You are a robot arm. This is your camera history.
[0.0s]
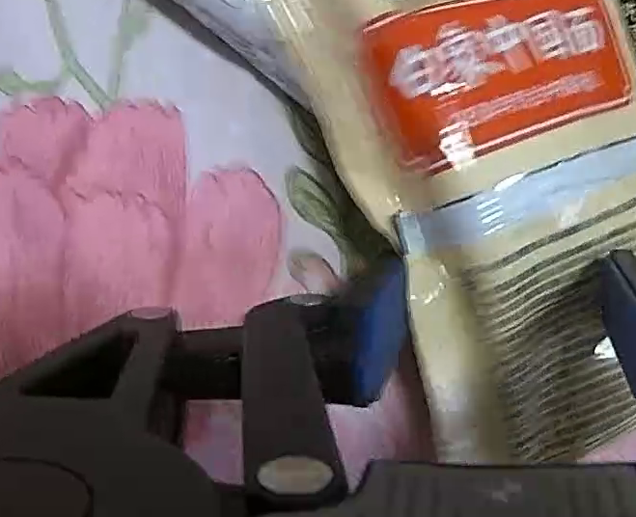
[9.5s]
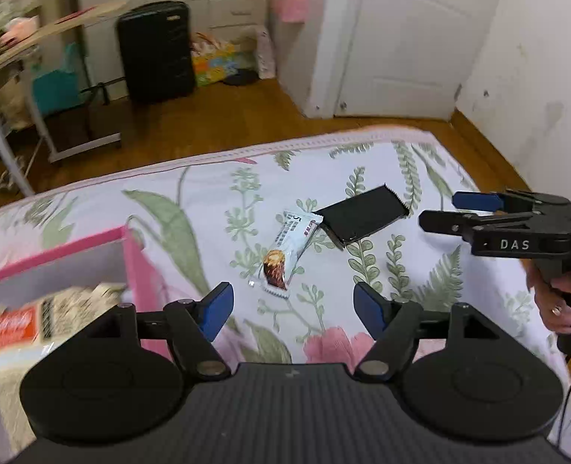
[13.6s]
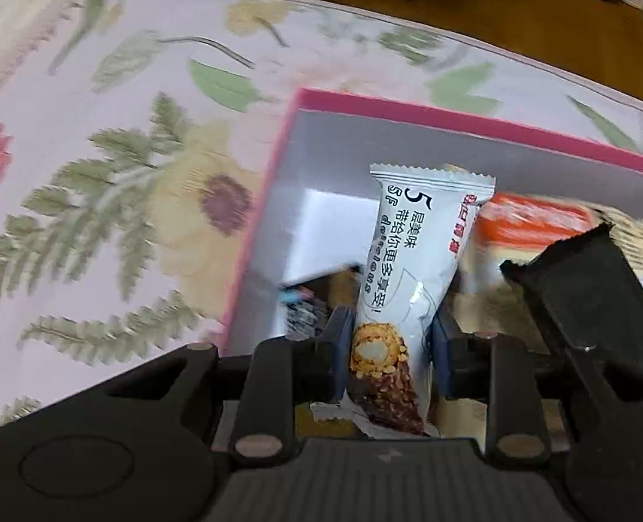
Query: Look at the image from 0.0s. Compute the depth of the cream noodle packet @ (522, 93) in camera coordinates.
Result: ~6.4 inches
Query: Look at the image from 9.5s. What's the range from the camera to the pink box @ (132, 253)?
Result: ~7.8 inches
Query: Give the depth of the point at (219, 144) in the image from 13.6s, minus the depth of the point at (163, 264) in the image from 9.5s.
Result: 2.3 inches
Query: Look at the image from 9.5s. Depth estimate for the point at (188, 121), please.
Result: ~47.0 inches
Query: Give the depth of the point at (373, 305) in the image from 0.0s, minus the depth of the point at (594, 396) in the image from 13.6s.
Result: 2.1 inches
